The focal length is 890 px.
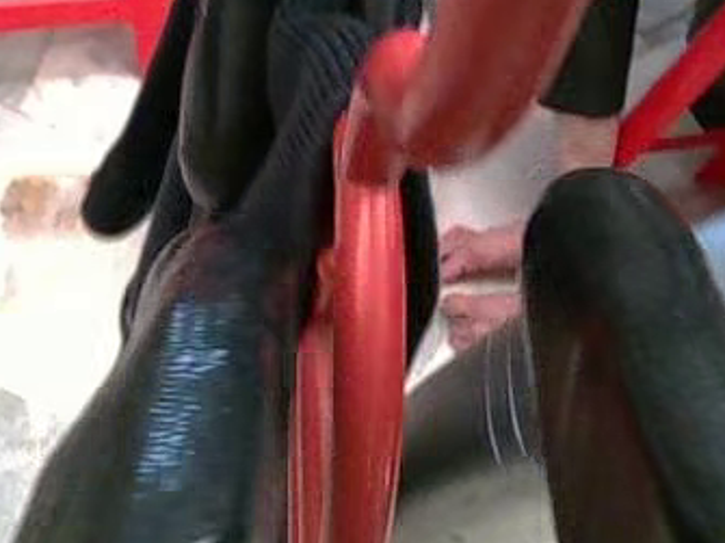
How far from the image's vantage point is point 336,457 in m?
0.104

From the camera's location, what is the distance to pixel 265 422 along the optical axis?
0.064 meters

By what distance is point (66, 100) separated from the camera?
1088 millimetres

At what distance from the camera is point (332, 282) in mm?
95

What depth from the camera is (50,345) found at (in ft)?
2.946

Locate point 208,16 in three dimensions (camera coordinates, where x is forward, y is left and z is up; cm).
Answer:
(15.6, 2.8, 4.7)

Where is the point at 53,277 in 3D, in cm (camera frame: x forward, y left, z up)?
(94.0, 33.3, -0.6)

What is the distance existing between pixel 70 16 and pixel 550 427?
109.7cm

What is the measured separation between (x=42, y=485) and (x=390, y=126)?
3.7 cm

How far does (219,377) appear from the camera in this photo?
6.3 cm

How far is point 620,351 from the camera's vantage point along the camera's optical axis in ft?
0.239

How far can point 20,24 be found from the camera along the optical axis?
1026 millimetres

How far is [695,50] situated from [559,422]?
1021 mm

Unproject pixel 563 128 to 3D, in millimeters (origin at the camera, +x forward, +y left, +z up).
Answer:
(1127, -261, 186)

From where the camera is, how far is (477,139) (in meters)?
0.067

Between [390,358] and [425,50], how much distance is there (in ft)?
0.134
